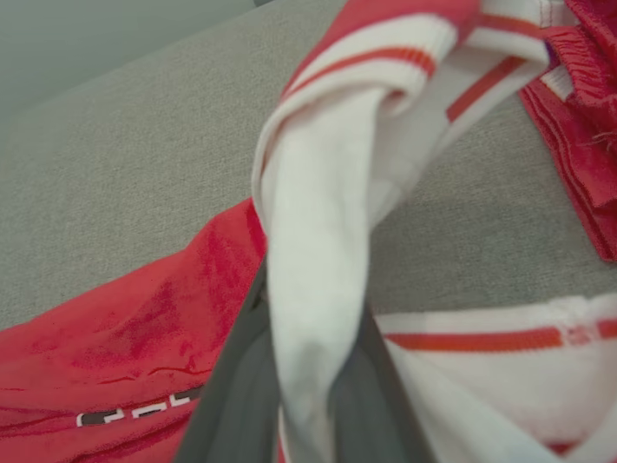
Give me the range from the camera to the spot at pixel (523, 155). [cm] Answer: Roughly 20.8 centimeters.
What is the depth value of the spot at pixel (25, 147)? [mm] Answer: Roughly 384 millimeters.
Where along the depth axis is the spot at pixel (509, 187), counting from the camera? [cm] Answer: Roughly 20.3 centimeters.
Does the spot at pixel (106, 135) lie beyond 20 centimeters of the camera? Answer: Yep.
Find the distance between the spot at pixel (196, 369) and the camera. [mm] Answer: Roughly 206 millimeters.
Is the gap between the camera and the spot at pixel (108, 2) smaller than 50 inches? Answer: Yep.
